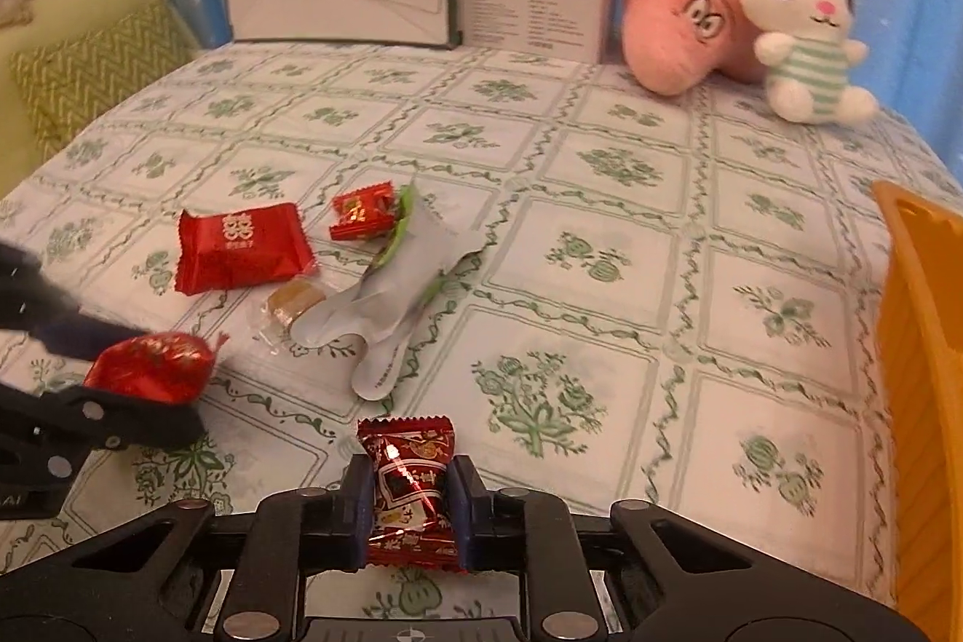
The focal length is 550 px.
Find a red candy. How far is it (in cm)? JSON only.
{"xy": [251, 247], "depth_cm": 23.7}
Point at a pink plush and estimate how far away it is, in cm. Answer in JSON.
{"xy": [684, 23], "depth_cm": 34.0}
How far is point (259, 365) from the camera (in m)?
0.216
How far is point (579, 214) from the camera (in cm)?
26.5
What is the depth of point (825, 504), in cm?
14.8
